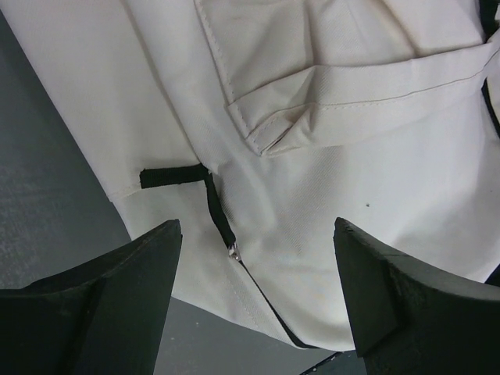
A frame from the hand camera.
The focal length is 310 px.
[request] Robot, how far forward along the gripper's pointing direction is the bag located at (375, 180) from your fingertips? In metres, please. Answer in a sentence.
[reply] Moving straight along its axis, the tool tip reaches the level of the bag located at (375, 180) after 0.047 metres.
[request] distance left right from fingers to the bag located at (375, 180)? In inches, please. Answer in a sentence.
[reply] Centering the tool tip on the bag located at (375, 180) calls for a sideways translation of 3.0 inches right.
